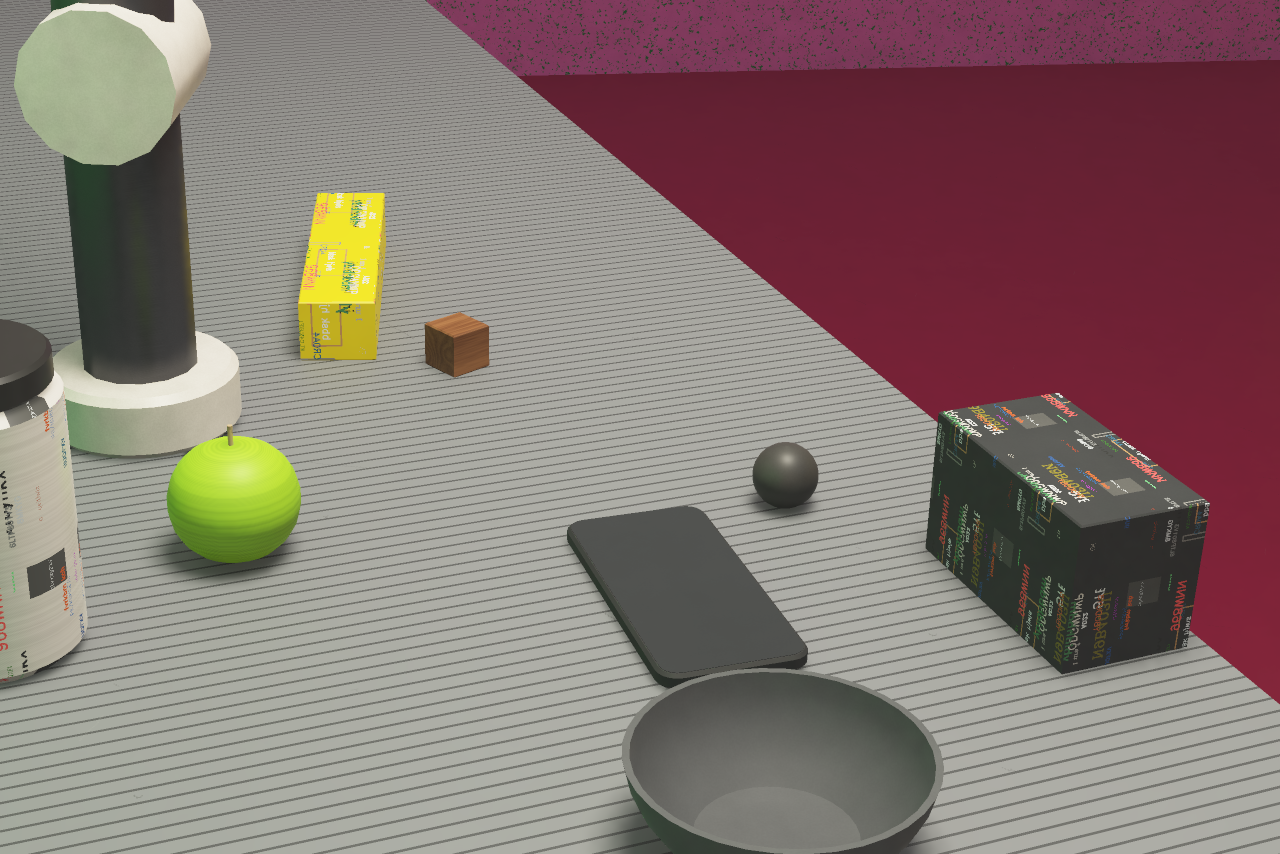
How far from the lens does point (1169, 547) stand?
0.930 m

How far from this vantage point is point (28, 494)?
87.6cm

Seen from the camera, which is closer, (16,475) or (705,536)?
(16,475)

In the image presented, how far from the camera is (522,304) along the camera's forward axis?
131.0 cm

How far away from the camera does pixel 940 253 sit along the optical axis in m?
3.660

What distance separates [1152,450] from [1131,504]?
2115 millimetres

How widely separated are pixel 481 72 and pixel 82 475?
769 millimetres

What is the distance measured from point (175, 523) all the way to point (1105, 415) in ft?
7.470

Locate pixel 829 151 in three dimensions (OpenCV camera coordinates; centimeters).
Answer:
(37.6, -54.6, 415.4)

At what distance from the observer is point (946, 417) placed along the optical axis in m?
1.001

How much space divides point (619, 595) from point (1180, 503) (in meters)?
0.257

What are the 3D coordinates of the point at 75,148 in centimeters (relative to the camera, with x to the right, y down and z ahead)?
(-27.9, -13.8, 103.6)

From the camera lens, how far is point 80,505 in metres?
1.057

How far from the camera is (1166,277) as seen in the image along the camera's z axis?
141.17 inches

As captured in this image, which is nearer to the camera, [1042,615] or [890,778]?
[890,778]

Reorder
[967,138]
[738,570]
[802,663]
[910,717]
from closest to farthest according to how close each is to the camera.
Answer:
[910,717]
[802,663]
[738,570]
[967,138]

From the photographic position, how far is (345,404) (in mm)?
1172
